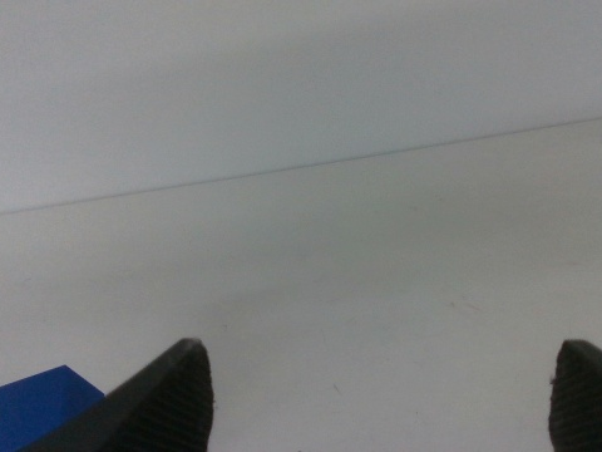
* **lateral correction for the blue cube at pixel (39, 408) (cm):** 22 left
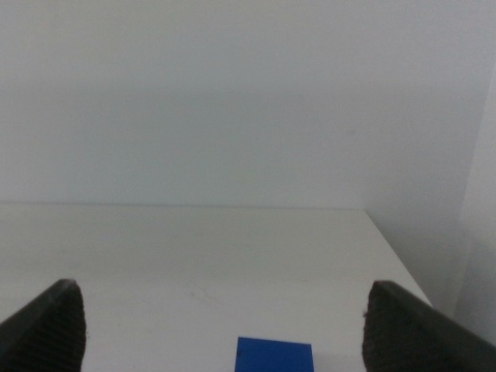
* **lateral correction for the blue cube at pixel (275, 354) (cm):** 5 right
